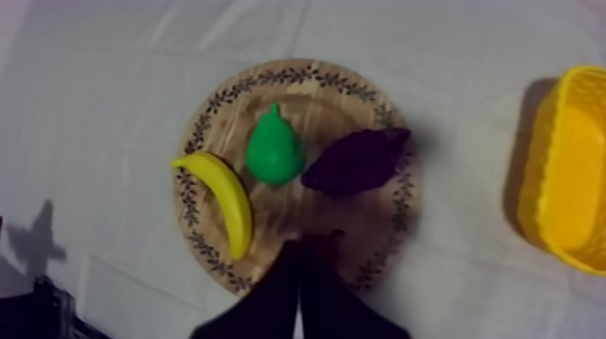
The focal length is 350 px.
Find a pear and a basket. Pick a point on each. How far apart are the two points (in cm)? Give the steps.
Pear: pixel (274, 148), depth ≈ 37.9 cm
Basket: pixel (568, 194), depth ≈ 36.6 cm
Difference in the image plane ≈ 37.7 cm
Depth difference = 37.9 - 36.6 = 1.3 cm
Distance = √(difference in the image plane² + depth difference²) = √(37.7² + 1.3²) = 37.7 cm
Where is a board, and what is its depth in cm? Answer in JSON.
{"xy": [298, 86], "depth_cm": 42.5}
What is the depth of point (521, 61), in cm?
39.3
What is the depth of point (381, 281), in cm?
39.2
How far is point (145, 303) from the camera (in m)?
0.437
